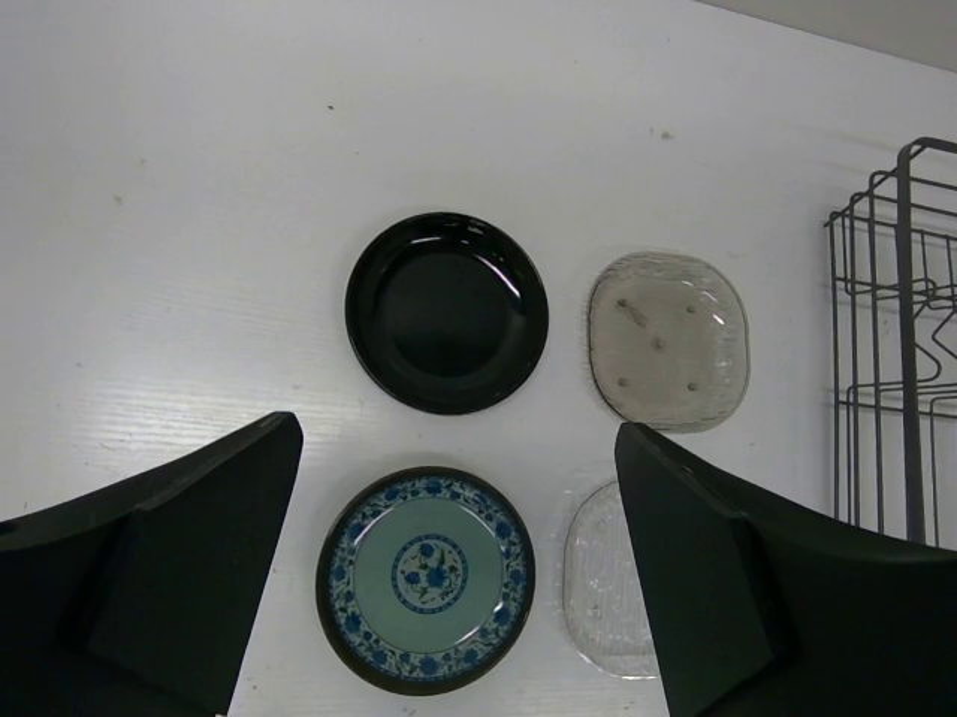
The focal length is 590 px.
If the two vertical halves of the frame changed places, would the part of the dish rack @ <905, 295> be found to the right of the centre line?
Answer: no
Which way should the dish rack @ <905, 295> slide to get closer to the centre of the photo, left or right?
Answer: left
